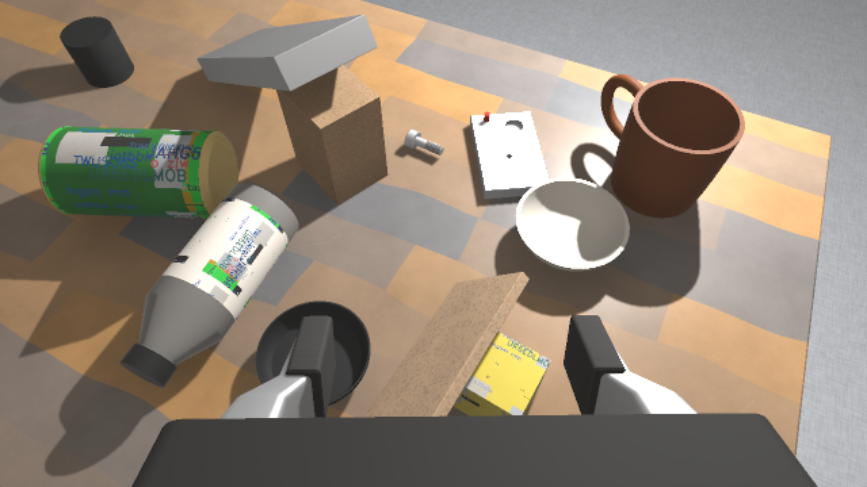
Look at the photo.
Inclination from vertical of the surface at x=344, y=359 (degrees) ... 90°
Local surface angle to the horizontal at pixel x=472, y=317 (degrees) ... 50°
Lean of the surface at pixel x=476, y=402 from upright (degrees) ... 1°
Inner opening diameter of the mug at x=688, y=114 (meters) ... 0.070 m
